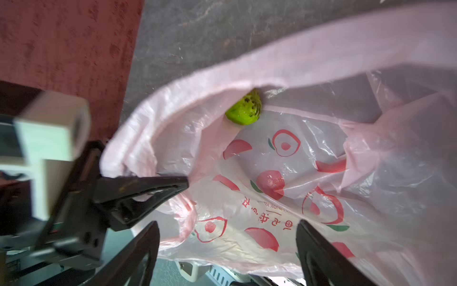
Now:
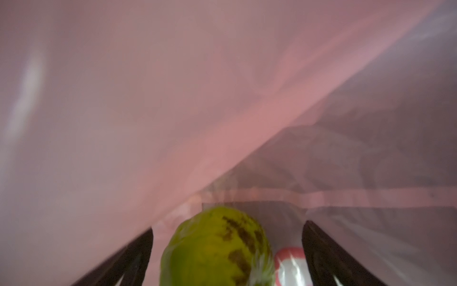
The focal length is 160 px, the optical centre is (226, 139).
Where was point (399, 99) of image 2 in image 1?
[310, 89]
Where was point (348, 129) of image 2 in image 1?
[294, 94]
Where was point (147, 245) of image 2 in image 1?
on the gripper
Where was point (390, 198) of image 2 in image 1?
[295, 117]
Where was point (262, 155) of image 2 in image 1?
[264, 95]
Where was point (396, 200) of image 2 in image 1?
[296, 118]
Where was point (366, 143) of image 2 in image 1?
[296, 100]
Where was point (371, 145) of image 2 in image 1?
[297, 101]
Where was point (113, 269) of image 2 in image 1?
on the gripper
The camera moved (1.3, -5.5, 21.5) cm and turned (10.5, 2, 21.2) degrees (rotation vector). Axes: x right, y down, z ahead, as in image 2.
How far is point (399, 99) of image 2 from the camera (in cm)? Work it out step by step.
Same point in image 1: (310, 89)
Lens distortion: small
Corrected for the turn = (310, 89) rotated by (-10.5, -2, -21.2) degrees = (282, 96)
Parallax in x = 282 - 399 = -117 px
Pixels from centre = 282 - 226 = 56 px
Depth = (focal length * move right - pixels from centre * move ahead) / parallax = (160 * 1.3 - 56 * 21.5) / (-117) = (208 - 1204) / (-117) = -996 / (-117) = 8.5 cm
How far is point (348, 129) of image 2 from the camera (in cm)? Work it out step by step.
Same point in image 1: (294, 94)
Lens distortion: small
Corrected for the turn = (294, 94) rotated by (-10.5, -2, -21.2) degrees = (270, 105)
Parallax in x = 270 - 348 = -78 px
Pixels from centre = 270 - 226 = 44 px
Depth = (focal length * move right - pixels from centre * move ahead) / parallax = (160 * 1.3 - 44 * 21.5) / (-78) = (208 - 946) / (-78) = -738 / (-78) = 9.5 cm
